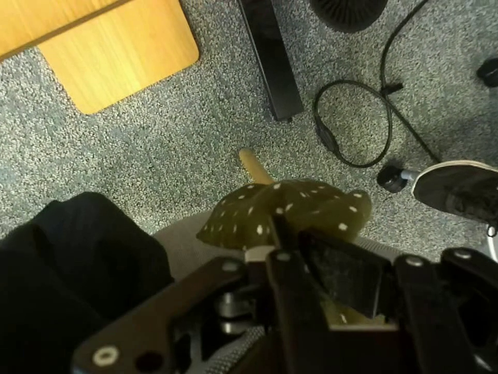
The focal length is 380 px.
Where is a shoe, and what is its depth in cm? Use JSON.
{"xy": [464, 188], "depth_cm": 81.1}
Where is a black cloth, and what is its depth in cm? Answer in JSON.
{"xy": [19, 294], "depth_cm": 12.0}
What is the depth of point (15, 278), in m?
0.124
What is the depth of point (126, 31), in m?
0.850
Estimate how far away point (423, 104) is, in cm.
104.3
